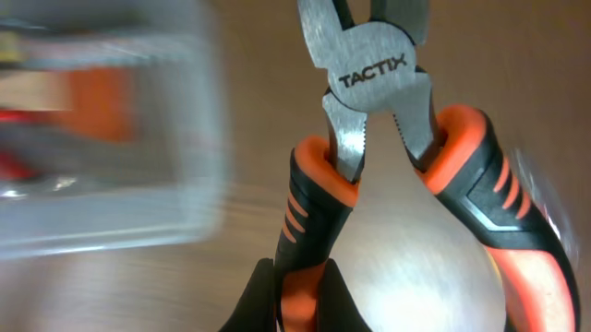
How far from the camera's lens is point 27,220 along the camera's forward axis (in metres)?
0.324

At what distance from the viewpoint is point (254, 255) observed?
315mm

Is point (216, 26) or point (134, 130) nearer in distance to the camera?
point (216, 26)

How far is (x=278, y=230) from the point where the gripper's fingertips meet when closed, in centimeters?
21.4

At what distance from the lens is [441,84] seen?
270mm

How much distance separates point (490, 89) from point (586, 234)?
0.172 m

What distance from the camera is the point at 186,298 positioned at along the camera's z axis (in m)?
0.330

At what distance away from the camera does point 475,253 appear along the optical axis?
0.978 ft

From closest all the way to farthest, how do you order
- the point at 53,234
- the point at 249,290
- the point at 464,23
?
the point at 249,290 < the point at 464,23 < the point at 53,234

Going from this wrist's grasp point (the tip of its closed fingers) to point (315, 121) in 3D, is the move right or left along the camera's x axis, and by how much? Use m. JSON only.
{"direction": "right", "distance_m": 0.021}

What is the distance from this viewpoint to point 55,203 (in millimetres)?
318

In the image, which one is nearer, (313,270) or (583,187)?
(313,270)

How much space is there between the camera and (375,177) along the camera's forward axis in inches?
11.40

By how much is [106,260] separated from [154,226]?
73 millimetres

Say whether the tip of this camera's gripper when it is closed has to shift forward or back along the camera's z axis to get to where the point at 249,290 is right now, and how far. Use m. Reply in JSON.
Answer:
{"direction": "back", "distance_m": 0.024}

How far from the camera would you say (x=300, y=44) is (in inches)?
10.67

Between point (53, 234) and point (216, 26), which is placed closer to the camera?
point (216, 26)

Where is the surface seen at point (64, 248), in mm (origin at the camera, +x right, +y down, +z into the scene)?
(-253, 93, 328)

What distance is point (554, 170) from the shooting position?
0.277m

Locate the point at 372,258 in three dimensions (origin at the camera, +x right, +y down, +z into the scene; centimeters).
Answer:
(8.2, 9.6, 30.6)

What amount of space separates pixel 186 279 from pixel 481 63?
1.186 feet

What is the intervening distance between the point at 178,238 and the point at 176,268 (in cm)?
3.6

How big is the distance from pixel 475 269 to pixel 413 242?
0.070 m

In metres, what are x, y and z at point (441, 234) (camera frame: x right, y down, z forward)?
(0.148, 0.070, 0.297)

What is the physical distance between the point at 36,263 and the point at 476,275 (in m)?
0.477

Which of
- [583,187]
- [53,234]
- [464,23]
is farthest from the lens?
[53,234]

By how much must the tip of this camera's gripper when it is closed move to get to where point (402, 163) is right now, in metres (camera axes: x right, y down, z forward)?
(0.104, -0.036, 0.190)
